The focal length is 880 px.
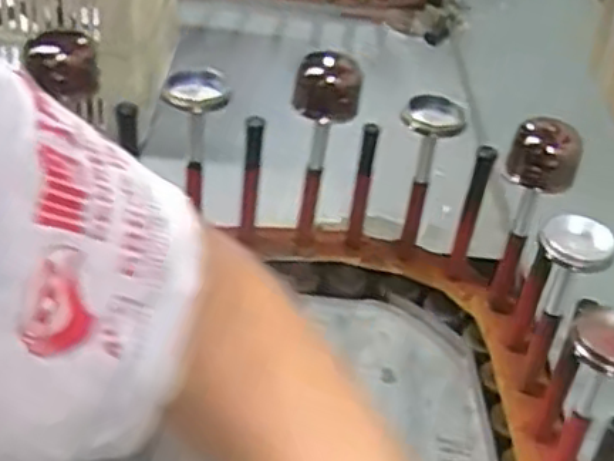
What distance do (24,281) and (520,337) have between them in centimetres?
60.1

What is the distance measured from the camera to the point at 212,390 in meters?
0.35

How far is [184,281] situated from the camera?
0.34 meters

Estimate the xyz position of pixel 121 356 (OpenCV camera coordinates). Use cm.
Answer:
(-6.4, 4.4, 31.8)

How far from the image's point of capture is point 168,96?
0.75 meters

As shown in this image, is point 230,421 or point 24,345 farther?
point 230,421

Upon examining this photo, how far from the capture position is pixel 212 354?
1.160 feet

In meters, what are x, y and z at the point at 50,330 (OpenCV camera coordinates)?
(-0.078, 0.031, 0.282)

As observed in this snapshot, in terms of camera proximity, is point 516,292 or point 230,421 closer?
point 230,421

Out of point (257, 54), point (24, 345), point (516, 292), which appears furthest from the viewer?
point (257, 54)

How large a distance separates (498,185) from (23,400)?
2.627 feet

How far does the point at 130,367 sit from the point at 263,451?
0.06 m

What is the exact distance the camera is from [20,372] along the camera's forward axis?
275 mm

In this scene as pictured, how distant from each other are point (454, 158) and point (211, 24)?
53.9 cm

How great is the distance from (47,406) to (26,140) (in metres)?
0.08

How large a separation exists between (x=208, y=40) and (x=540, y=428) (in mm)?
828

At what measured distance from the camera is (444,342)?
82.1 cm

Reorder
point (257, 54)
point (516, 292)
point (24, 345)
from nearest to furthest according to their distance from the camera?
1. point (24, 345)
2. point (516, 292)
3. point (257, 54)

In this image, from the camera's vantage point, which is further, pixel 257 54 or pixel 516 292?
pixel 257 54

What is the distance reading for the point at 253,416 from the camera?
1.121 ft

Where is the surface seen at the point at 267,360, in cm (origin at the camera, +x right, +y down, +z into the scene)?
(-1.5, 5.2, 35.9)

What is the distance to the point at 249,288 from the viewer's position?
369 millimetres

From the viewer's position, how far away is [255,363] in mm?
355
